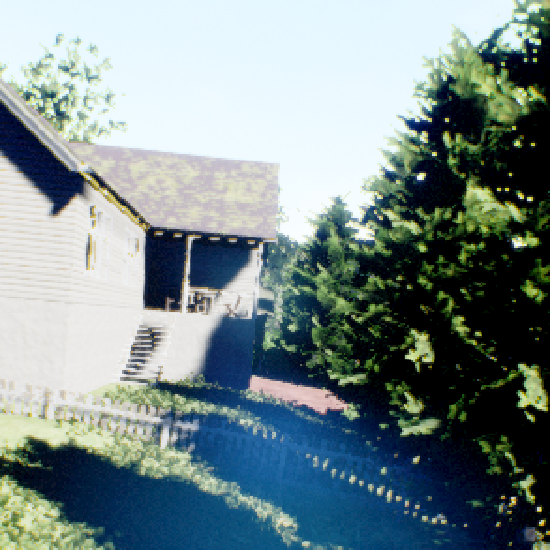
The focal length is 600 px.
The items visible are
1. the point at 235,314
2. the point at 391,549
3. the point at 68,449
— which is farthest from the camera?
the point at 235,314

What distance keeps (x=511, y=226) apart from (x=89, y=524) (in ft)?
25.4

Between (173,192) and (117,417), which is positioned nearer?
(117,417)

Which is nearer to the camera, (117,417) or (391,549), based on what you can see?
(391,549)

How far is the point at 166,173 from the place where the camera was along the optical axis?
29305 mm

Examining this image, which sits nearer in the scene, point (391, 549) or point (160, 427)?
point (391, 549)

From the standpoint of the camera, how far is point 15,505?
805 cm

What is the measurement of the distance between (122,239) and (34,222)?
5.94 metres

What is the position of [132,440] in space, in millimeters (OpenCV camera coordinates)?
(-3146, 3673, 12808)

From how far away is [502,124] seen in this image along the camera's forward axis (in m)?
10.8

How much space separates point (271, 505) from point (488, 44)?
12248mm

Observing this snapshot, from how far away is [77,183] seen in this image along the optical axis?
15675 millimetres

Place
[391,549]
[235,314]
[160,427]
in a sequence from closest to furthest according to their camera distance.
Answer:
[391,549] < [160,427] < [235,314]

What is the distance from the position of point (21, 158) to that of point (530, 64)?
11806 mm

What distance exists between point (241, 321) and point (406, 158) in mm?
12252

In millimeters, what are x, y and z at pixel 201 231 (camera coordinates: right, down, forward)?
(-3061, -1649, 25521)

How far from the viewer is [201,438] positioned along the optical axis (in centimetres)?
1283

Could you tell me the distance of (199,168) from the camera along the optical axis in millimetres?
30143

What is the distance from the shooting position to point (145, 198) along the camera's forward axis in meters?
27.2

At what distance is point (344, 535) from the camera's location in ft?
35.2

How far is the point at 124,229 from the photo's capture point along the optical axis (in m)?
21.7

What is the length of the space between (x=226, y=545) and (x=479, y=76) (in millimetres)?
12036

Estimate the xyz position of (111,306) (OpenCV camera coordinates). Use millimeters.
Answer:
(-5530, 1172, 20298)
